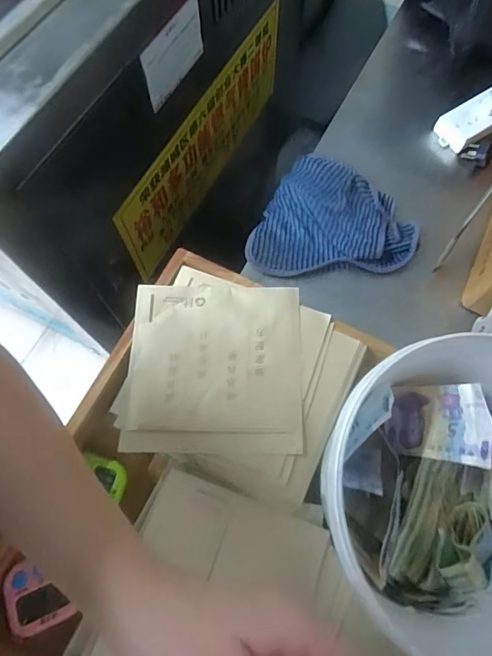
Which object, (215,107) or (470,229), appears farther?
(215,107)

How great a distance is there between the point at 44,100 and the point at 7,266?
1.203 ft

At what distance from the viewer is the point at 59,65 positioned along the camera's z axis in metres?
0.510

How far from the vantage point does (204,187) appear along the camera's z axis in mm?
992

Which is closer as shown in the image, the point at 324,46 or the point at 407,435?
the point at 407,435

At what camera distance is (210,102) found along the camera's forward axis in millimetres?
851

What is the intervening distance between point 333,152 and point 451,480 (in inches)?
18.65

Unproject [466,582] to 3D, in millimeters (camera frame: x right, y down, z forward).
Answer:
(190, 218, 406)

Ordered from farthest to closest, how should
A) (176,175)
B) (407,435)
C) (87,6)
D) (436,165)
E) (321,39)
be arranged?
(321,39) → (176,175) → (436,165) → (87,6) → (407,435)

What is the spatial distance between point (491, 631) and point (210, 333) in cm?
33.9

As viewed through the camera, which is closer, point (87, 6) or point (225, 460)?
point (225, 460)

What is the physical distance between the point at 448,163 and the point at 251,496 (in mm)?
527

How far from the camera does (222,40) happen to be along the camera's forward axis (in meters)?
0.784

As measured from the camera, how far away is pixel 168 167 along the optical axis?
81.9 centimetres

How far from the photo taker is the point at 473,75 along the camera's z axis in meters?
0.675

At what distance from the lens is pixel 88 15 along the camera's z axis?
21.08 inches

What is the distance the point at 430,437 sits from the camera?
16.03 inches

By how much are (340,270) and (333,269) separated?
0.010m

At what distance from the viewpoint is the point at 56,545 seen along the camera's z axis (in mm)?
266

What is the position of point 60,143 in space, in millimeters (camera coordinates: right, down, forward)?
(-219, -219, 547)

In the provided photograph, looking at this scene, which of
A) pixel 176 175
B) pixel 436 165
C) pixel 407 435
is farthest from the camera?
pixel 176 175

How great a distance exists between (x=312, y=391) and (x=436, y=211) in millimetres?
385

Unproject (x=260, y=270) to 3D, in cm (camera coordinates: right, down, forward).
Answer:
(1.8, -7.1, 56.6)
